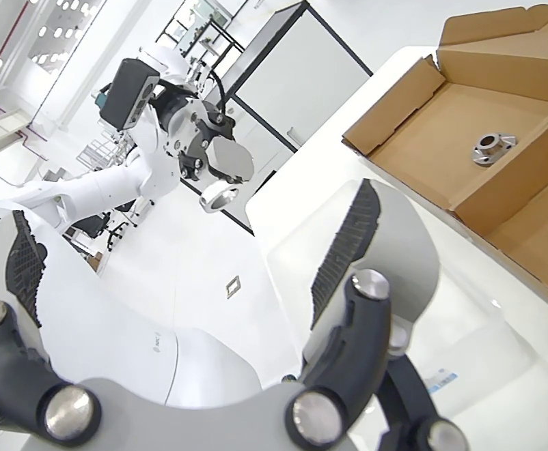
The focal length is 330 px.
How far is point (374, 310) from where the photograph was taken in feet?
0.26

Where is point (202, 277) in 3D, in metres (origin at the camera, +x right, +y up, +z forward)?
(-0.606, -0.436, 2.689)

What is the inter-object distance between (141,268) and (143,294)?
1.588 feet

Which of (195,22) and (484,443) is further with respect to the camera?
(195,22)

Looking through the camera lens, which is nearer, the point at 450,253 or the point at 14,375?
the point at 14,375

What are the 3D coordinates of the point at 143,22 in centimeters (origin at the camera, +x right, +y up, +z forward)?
(-224.4, 351.4, 504.9)

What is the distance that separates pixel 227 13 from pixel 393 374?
21.348 ft

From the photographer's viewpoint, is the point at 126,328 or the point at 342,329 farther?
the point at 126,328

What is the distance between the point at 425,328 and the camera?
0.45 m

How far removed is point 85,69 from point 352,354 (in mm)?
6564

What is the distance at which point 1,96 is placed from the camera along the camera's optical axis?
479.9 centimetres

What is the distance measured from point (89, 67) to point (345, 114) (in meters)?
5.91

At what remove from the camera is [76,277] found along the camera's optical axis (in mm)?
443

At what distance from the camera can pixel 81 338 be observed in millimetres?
399

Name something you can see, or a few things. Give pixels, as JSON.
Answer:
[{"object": "metal ring", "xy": [222, 197]}]

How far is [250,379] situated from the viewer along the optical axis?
1.953 feet

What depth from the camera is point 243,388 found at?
22.00 inches

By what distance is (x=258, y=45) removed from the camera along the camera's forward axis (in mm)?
1090
